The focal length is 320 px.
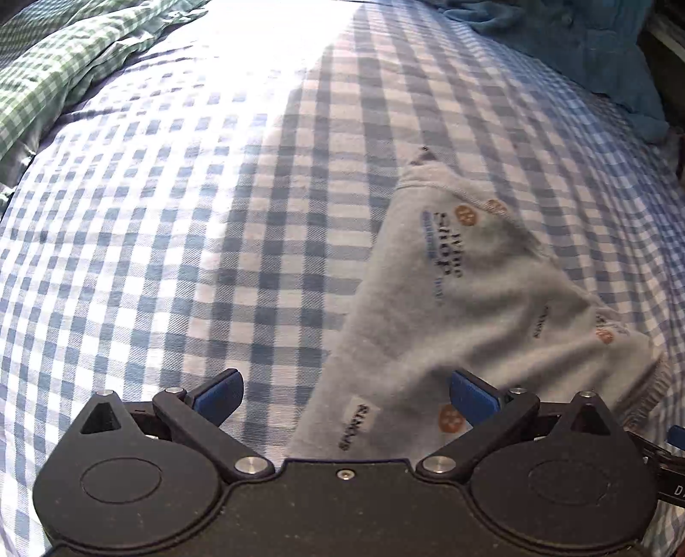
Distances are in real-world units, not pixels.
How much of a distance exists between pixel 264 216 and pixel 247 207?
1.4cm

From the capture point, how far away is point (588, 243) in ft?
0.793

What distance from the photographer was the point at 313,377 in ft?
0.511

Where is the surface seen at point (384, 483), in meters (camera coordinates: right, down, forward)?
(0.007, 0.036, 0.054)

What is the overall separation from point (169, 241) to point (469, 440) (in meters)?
0.185

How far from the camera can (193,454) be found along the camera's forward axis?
0.188 ft

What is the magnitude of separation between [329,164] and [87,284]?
185mm

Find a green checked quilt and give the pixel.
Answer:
[64, 56]

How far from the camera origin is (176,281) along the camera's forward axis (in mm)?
162

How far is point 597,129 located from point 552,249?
0.382 metres

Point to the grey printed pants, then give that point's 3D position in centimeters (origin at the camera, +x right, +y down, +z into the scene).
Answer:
(471, 300), at (6.2, 0.3, 15.2)

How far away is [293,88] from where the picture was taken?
257mm

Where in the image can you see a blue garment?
(600, 43)

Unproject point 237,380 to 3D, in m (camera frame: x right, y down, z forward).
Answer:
(-0.047, 0.037, 0.129)

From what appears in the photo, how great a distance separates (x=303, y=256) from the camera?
0.181 metres

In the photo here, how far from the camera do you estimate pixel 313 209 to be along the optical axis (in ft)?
0.648

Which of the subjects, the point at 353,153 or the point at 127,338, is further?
the point at 353,153

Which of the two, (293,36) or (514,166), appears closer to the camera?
(514,166)

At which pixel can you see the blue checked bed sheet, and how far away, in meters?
(214, 214), 0.186 meters

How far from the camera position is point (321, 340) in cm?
16.4

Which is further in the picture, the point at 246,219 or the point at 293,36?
the point at 293,36
